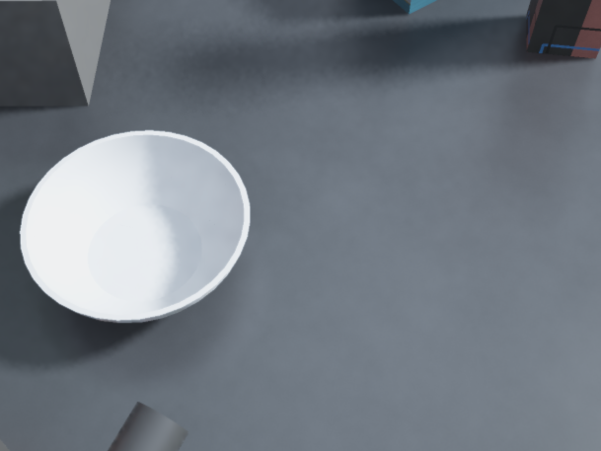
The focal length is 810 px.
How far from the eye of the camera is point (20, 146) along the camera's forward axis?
0.512 m

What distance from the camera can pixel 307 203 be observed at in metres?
0.487

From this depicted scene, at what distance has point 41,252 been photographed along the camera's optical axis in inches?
17.19

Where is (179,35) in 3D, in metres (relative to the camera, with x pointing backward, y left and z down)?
(-0.571, 0.086, -0.136)

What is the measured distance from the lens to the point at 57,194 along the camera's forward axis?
1.499 ft

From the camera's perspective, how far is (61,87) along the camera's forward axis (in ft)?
1.697

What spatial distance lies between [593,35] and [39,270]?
38.0 cm

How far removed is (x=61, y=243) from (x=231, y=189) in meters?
0.102

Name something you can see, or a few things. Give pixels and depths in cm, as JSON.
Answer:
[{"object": "bowl", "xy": [135, 226], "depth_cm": 47.2}]

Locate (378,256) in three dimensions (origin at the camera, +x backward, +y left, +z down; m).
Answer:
(-0.467, -0.045, 0.018)

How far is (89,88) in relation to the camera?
1.750ft

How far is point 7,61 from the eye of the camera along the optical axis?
49.8 cm

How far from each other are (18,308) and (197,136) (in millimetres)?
157

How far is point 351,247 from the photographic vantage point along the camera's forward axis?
0.470 metres
